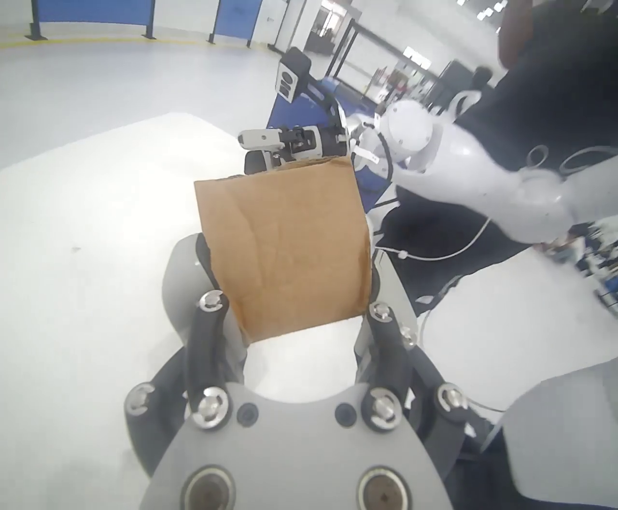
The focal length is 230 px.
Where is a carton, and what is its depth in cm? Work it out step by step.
Location: (282, 251)
Opposite edges: (270, 171), (309, 327)
Span in pixels = sqrt((309 - 270)**2 + (327 - 171)**2) = 161 px
Actual span ~ 8.1 cm
Depth = focal length * actual span / span in pixels = 230 * 8.1 / 161 = 11.6 cm
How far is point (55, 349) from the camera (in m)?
0.206
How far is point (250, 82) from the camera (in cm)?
321.0
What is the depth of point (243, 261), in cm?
11.1
